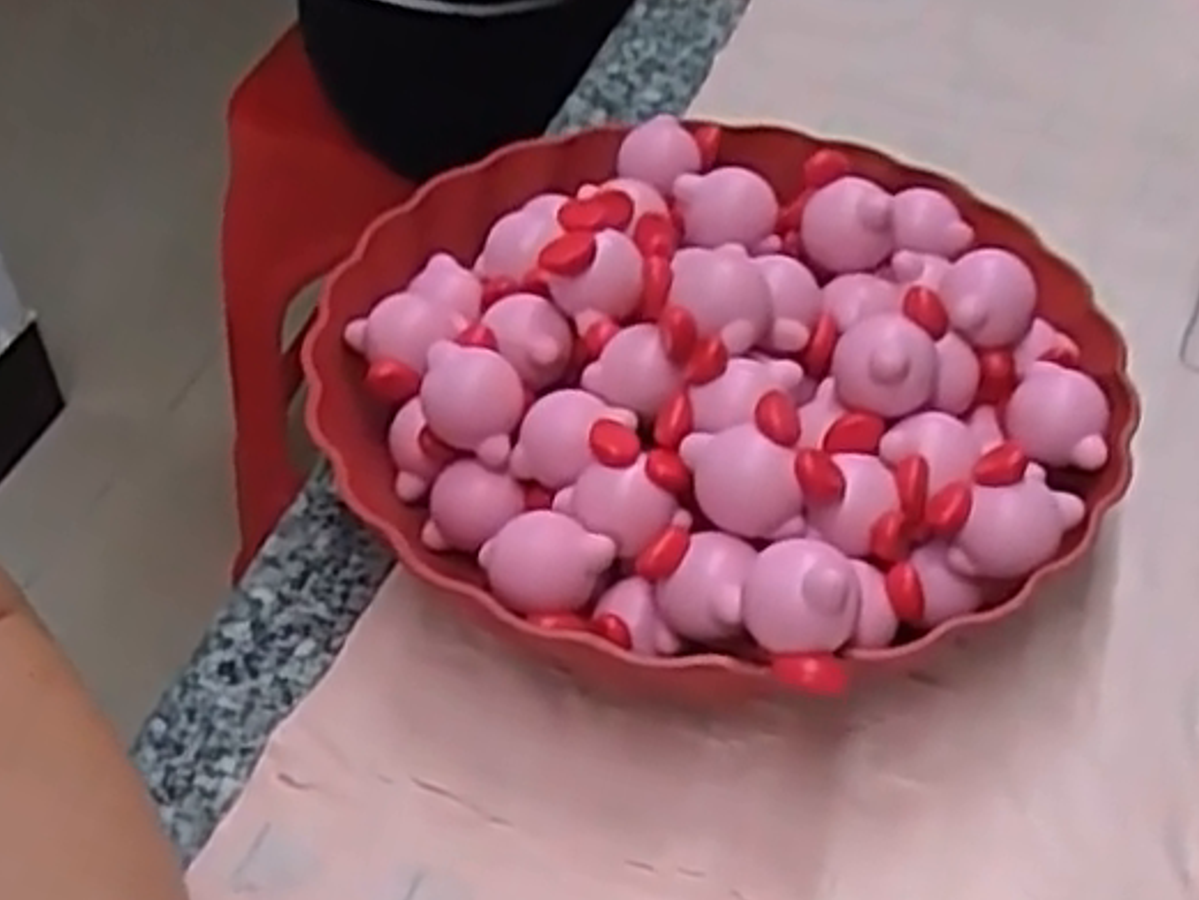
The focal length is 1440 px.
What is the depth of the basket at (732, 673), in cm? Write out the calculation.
Edges: (307, 414), (1141, 414)
True size ≈ 25.7 cm
Size in the image = 1141 − 307 = 834 px
Distance from the camera = focal length × true size ÷ size in the image = 1440 × 25.7 ÷ 834 = 44.4 cm
